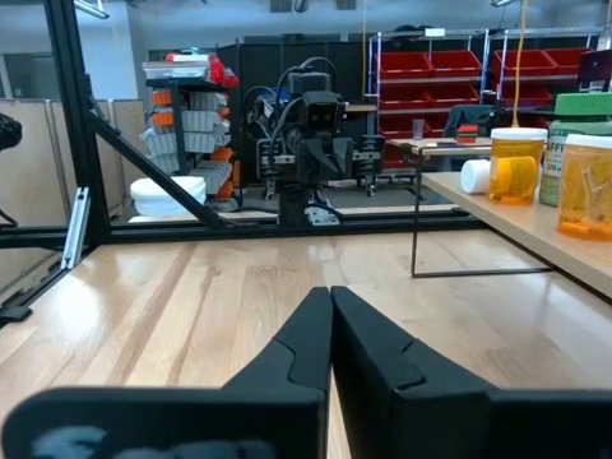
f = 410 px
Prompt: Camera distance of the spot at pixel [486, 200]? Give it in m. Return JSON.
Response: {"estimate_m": 0.41}

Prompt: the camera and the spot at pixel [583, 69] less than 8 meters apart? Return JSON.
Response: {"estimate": true}

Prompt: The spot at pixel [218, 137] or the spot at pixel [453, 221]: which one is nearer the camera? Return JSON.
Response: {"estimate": "spot at pixel [453, 221]"}

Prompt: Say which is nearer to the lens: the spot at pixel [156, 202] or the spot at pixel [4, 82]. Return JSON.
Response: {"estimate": "spot at pixel [156, 202]"}

